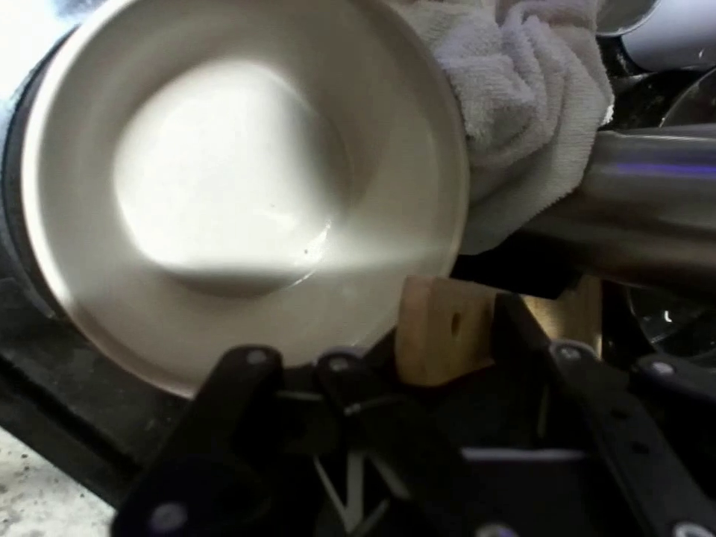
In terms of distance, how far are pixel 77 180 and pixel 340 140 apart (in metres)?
0.12

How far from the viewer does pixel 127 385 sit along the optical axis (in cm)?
27.1

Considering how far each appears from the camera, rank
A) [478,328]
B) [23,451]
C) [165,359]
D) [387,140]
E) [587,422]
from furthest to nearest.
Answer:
[23,451] → [387,140] → [165,359] → [478,328] → [587,422]

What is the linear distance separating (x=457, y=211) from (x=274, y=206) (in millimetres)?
91

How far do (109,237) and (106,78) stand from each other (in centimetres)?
6.2

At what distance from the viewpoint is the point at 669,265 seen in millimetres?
230

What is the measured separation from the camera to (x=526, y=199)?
0.26 meters

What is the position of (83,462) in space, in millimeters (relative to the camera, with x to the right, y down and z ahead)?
(-132, 93, 262)

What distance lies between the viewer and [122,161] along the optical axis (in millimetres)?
228

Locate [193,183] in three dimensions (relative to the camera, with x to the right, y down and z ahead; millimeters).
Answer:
(-74, -38, 247)

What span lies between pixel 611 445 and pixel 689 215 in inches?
6.58

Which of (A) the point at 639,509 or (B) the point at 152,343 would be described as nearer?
(A) the point at 639,509

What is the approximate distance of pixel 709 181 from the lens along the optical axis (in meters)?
0.21

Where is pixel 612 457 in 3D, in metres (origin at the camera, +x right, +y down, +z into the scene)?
(0.040, 0.030, 0.086)

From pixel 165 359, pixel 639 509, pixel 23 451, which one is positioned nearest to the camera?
pixel 639 509

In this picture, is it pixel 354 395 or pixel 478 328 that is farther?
pixel 478 328

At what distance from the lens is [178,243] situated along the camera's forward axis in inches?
9.80

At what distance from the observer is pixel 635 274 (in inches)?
9.87

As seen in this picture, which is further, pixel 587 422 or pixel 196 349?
pixel 196 349

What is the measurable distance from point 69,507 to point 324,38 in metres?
0.29

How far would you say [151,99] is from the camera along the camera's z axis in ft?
0.75

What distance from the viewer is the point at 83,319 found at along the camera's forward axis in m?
0.17

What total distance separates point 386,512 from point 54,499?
299mm
